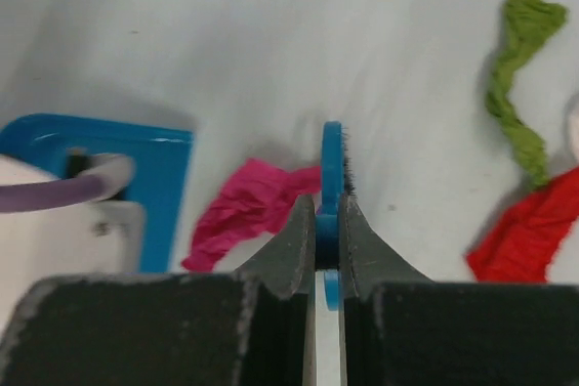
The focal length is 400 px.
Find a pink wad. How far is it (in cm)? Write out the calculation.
Pixel: (253, 204)
Edge pixels: (222, 188), (265, 230)
Size in pixels = √((265 − 222)² + (230 − 188)²) = 60 px
Physical size ≈ 4.0 cm
Depth = focal length × physical size ÷ size in pixels = 400 × 4.0 ÷ 60 = 26.7 cm
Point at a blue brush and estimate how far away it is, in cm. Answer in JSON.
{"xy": [326, 237], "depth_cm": 10.3}
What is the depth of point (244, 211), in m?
0.263
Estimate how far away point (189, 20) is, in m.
0.285
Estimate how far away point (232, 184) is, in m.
0.265
